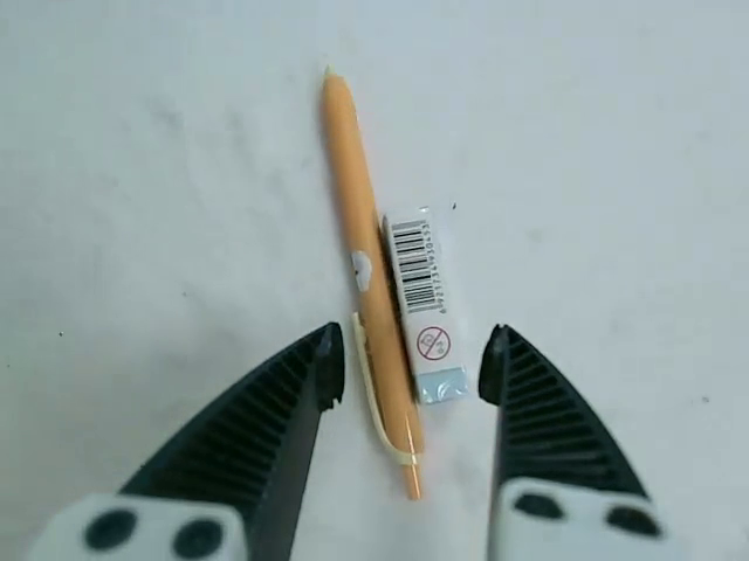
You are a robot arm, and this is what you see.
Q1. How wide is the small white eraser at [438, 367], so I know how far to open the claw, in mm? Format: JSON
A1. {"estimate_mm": 16}

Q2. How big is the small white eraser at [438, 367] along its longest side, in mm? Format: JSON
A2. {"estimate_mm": 62}

